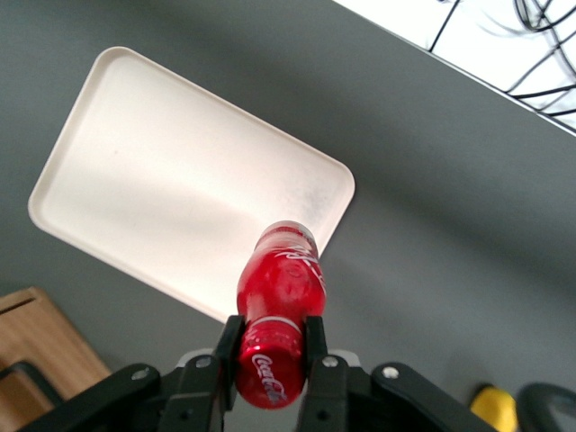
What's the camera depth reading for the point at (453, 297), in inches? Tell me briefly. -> 19.5 in, roughly.
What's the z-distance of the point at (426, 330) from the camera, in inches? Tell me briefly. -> Depth: 19.6 in.
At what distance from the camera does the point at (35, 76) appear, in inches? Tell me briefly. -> That's 18.1 in.
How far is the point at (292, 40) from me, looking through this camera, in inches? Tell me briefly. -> Close to 18.2 in.
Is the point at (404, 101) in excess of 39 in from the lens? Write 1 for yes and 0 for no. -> 0
